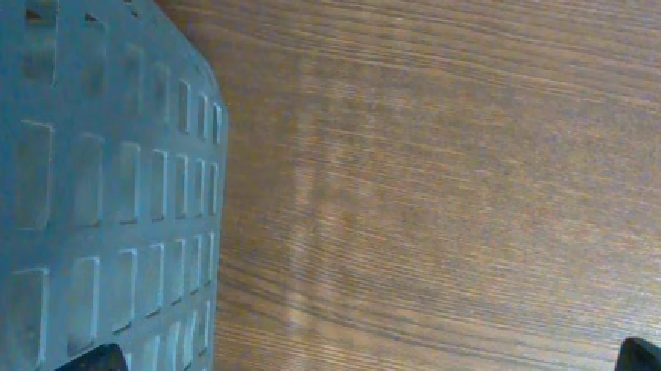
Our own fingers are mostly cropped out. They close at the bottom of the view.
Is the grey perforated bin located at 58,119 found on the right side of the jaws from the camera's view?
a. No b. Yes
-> a. No
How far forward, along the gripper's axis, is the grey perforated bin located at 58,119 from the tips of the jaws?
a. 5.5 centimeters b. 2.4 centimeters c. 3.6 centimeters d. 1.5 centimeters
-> a. 5.5 centimeters
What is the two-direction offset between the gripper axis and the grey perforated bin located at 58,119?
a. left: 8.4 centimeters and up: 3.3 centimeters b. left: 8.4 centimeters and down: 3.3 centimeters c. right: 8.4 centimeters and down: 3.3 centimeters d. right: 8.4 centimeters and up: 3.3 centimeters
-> a. left: 8.4 centimeters and up: 3.3 centimeters
